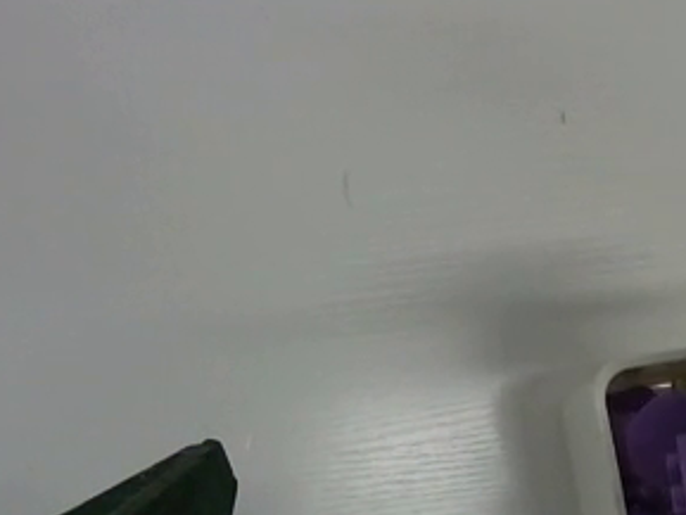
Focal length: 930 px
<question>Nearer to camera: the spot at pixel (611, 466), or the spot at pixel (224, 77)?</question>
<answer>The spot at pixel (611, 466).</answer>
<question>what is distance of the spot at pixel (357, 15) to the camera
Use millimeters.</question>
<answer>Roughly 420mm.</answer>
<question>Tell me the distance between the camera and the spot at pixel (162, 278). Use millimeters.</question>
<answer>Roughly 381mm.</answer>
